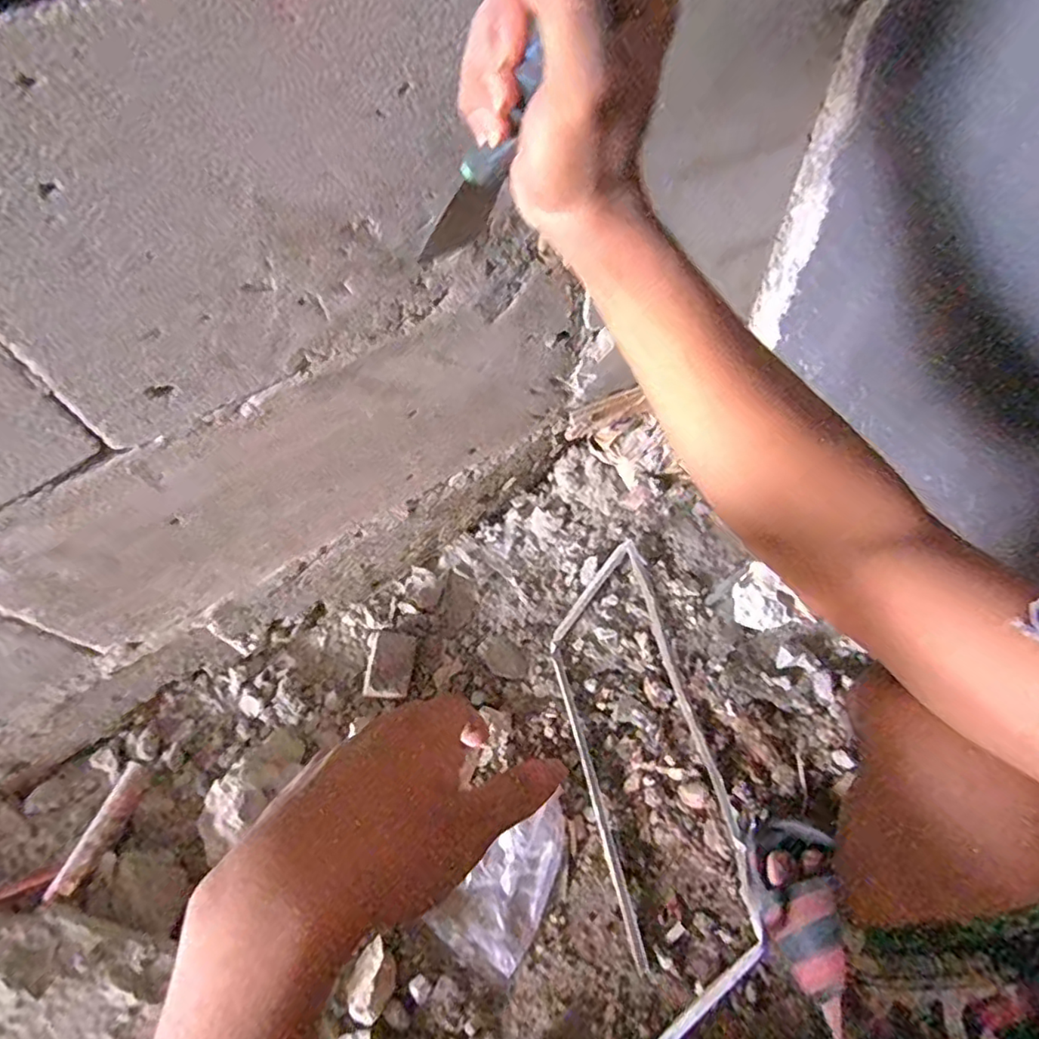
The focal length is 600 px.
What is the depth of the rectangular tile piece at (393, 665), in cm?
64.7
